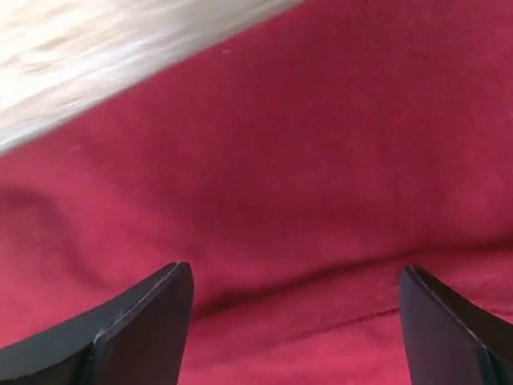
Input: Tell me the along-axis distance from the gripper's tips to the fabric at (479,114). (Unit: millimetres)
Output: 28
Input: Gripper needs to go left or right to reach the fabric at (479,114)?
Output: right
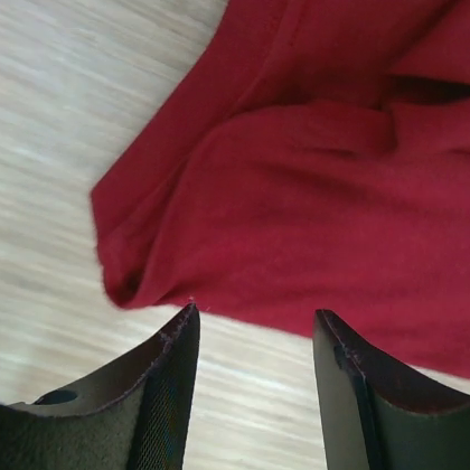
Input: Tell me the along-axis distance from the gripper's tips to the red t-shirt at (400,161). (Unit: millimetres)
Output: 65
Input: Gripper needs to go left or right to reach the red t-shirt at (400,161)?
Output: right
